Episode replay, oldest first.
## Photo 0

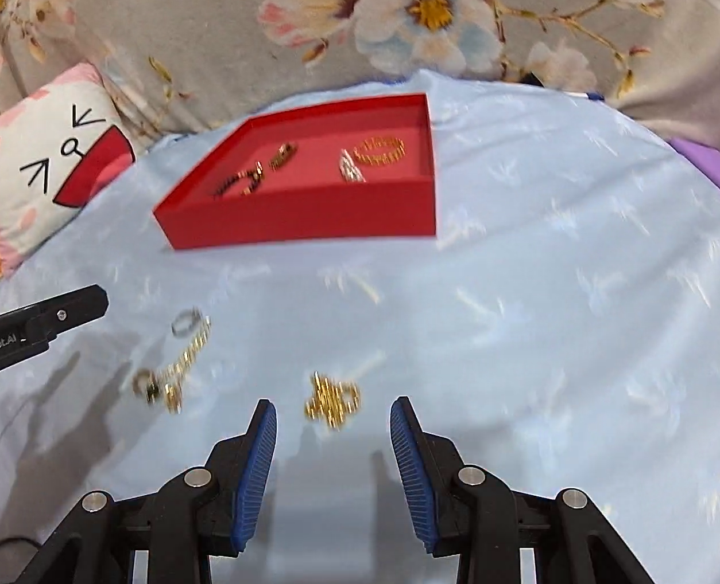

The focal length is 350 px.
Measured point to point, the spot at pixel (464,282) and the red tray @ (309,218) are 12 centimeters apart.
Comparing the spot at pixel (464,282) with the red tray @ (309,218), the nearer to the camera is the spot at pixel (464,282).
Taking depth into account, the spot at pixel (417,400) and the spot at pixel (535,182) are 25 centimeters apart.
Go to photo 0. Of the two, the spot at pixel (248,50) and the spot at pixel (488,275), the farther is the spot at pixel (248,50).
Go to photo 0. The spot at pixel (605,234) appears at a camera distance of 24 centimeters.
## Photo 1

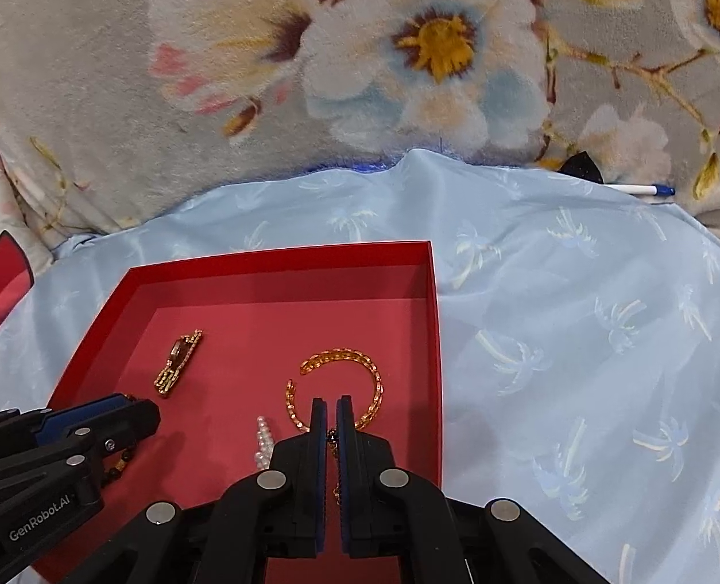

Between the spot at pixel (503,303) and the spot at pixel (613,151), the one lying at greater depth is the spot at pixel (613,151).
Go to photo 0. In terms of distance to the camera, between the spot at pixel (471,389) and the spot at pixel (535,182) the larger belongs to the spot at pixel (535,182).
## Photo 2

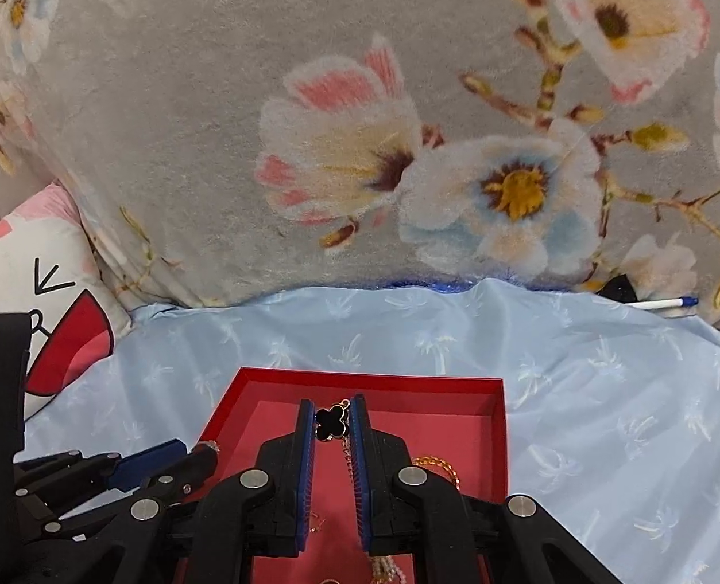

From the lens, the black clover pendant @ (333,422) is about 12 centimeters away.
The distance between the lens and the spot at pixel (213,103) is 29 centimeters.
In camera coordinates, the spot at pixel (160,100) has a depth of 29 centimeters.
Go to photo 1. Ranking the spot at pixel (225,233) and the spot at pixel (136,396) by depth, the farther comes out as the spot at pixel (225,233).
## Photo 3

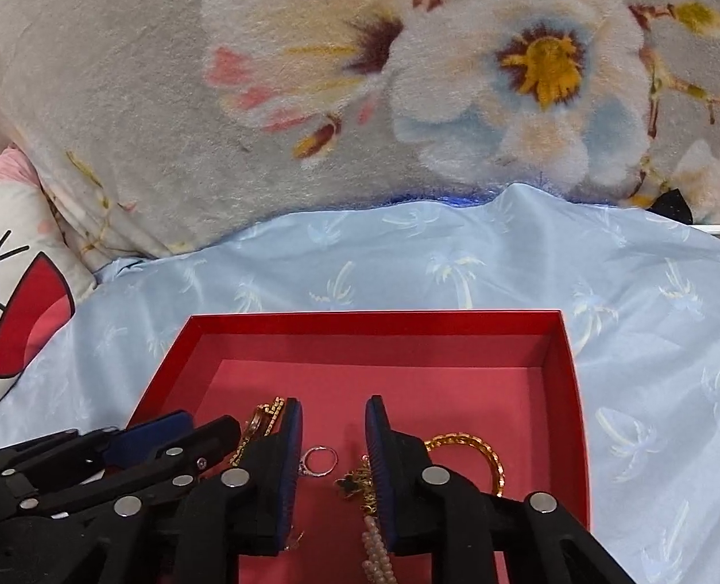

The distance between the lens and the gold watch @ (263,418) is 20 centimeters.
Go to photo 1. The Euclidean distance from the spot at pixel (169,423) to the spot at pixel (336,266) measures 15 centimeters.
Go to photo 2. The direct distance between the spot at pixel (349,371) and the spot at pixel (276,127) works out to 25 centimeters.
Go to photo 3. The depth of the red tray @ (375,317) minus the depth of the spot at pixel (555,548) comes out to 15 centimeters.
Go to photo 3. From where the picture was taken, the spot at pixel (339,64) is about 23 centimeters away.
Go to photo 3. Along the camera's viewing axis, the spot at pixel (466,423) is 18 centimeters out.
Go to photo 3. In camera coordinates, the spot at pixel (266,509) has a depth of 7 centimeters.
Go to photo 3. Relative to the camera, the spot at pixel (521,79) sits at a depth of 21 centimeters.
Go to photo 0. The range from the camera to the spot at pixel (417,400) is 17 centimeters.
